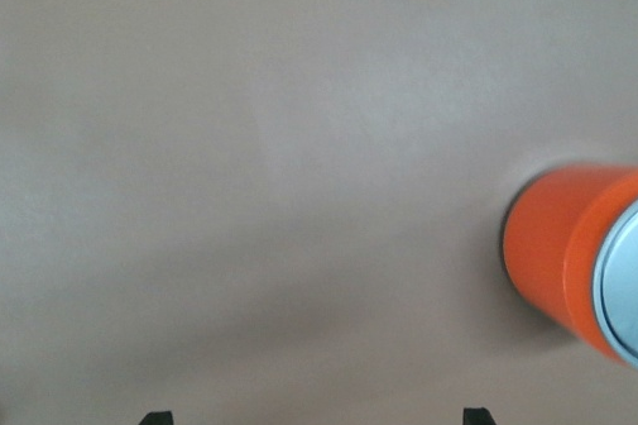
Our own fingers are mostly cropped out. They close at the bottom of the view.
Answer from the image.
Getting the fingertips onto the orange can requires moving 23.4 cm to the right, 2.0 cm up and 21.9 cm forward.
